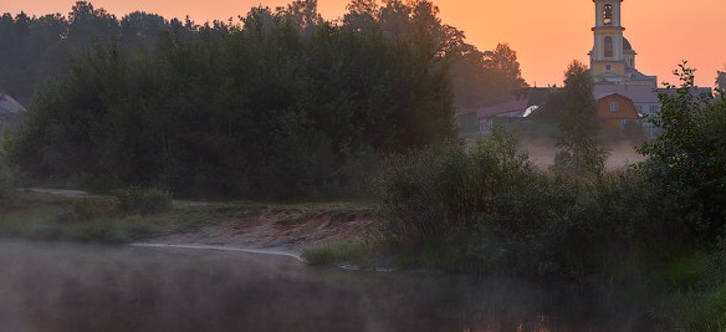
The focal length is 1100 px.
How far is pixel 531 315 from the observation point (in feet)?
63.7

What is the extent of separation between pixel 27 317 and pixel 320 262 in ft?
28.2

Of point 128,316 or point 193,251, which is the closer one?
point 128,316

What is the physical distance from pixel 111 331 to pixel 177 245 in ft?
45.1

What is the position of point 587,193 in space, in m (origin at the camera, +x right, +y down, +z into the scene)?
(4.67, 0.57, 23.30)

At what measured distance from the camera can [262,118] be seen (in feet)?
136

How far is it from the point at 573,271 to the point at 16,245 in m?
18.9

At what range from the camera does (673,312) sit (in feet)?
57.7

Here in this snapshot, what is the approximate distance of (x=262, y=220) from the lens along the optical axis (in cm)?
3409

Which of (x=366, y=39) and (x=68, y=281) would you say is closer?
(x=68, y=281)

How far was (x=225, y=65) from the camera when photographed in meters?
43.7

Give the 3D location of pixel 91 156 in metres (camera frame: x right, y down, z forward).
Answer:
(-11.65, -0.43, 46.81)

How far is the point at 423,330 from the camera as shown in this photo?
18315mm

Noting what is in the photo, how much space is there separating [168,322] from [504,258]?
303 inches

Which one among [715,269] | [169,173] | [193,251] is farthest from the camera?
[169,173]

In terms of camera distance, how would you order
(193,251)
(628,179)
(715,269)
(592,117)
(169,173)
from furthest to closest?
1. (592,117)
2. (169,173)
3. (193,251)
4. (628,179)
5. (715,269)

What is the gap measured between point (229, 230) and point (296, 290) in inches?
419

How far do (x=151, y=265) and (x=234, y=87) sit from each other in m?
15.3

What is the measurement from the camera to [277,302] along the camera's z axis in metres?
21.7

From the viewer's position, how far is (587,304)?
66.3ft

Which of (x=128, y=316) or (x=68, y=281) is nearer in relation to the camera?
(x=128, y=316)

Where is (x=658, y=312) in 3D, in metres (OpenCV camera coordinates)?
(4.77, 2.38, 18.18)

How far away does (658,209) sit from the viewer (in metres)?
21.6
